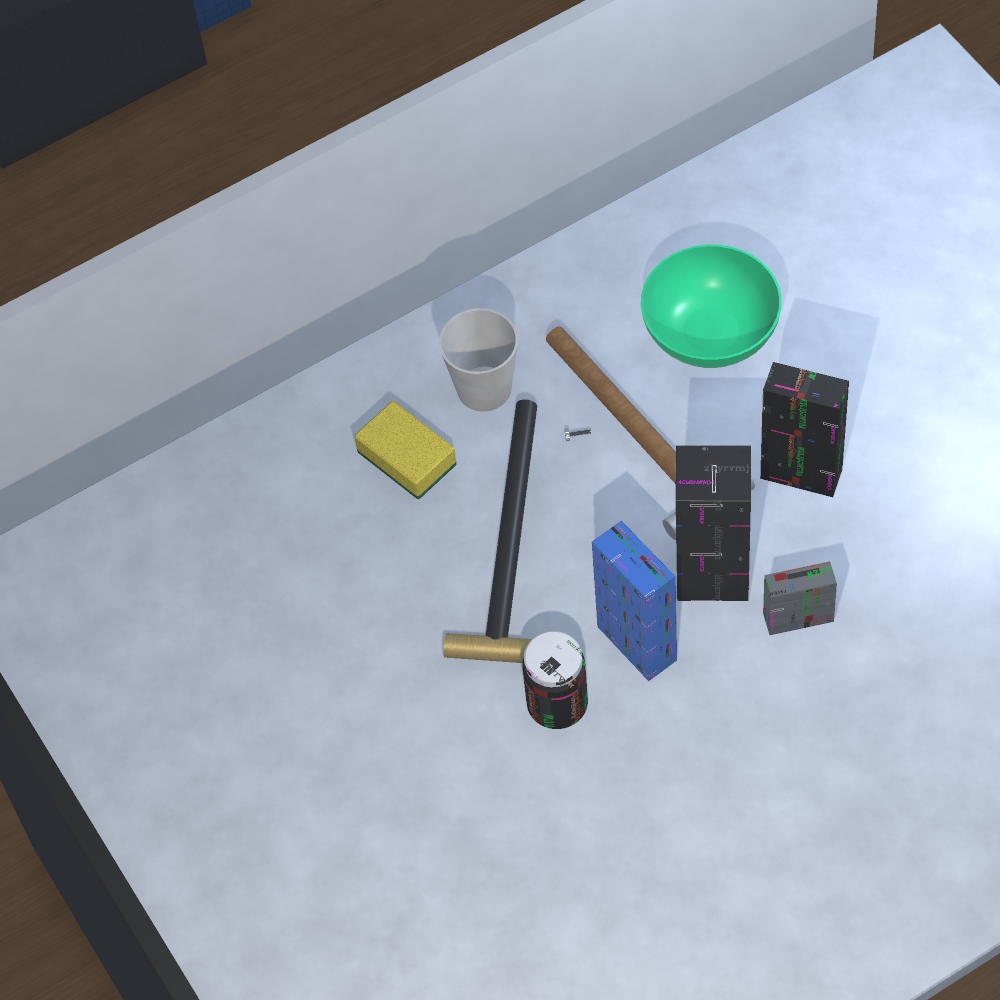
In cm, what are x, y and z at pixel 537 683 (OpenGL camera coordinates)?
(3.9, -19.3, -300.1)

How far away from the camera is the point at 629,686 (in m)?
3.10

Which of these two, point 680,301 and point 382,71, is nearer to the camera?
point 680,301

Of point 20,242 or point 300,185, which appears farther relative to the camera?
point 20,242

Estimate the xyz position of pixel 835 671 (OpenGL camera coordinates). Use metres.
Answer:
(0.363, -0.186, -3.093)

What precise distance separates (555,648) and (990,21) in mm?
1880

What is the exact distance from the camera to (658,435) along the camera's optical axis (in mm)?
3237

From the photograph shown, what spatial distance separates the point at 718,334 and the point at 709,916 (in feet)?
2.39

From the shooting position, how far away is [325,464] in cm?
327.2

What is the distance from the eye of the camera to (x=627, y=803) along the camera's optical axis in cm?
302.7

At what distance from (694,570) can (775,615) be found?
0.10m

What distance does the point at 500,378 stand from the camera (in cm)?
323.3

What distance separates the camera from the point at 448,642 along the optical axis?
3111mm

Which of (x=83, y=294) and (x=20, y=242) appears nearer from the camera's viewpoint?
(x=83, y=294)

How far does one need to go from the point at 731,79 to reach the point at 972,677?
3.120 feet

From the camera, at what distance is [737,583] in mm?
3111

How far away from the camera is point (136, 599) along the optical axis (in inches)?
125.75
